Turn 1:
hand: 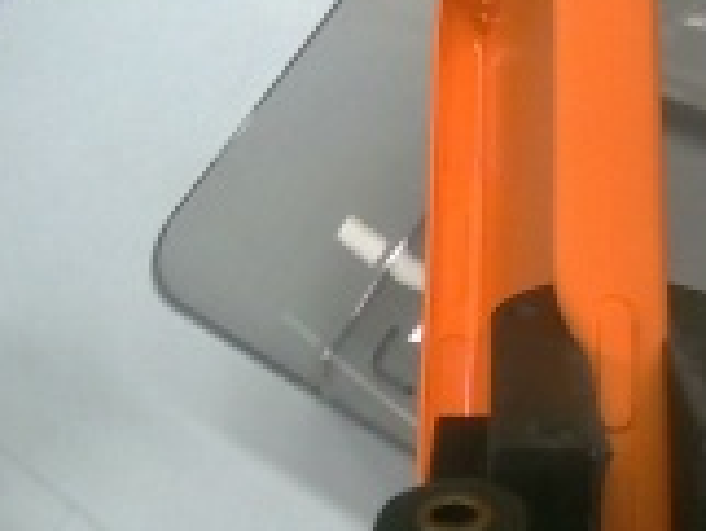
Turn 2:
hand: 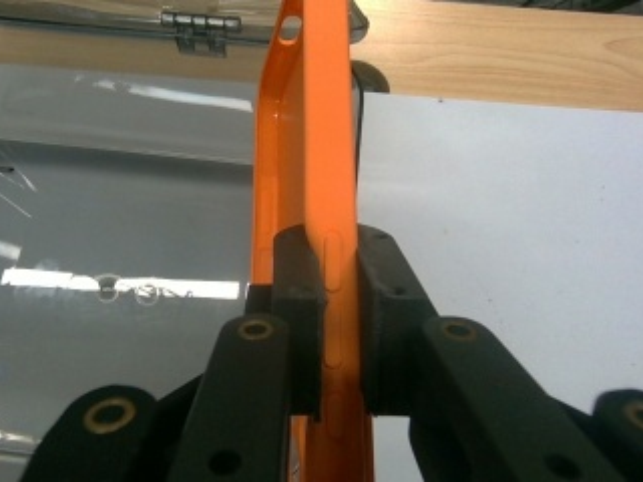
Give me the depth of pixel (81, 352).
21.4 centimeters
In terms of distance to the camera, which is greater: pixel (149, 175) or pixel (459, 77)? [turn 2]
pixel (459, 77)
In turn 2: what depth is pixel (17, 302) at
21.9 centimeters
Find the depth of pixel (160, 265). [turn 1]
28.0 centimeters
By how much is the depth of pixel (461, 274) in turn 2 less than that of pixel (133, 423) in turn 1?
14.0 centimeters
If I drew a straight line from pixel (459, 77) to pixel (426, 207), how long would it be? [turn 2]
11.2 centimeters
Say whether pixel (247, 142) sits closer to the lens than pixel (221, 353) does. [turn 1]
yes
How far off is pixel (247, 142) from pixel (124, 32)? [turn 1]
22.9 centimeters
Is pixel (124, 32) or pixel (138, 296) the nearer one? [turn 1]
pixel (138, 296)
